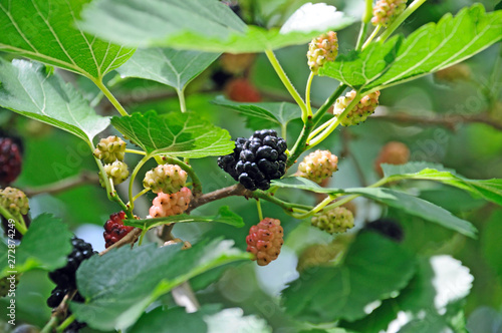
Say the depth of the green leaf at (394, 202).
A) 366 mm
B) 207 mm
=> B)
Estimate the camera's range to pixel (61, 0).
A) 218 mm
B) 46 mm
C) 21 mm
D) 100 mm
=> A)
In the actual world, the unripe green berry at (357, 109) is how far from the green stem at (311, 125)?
A) 15 mm
B) 26 mm
C) 74 mm
D) 43 mm
=> A)
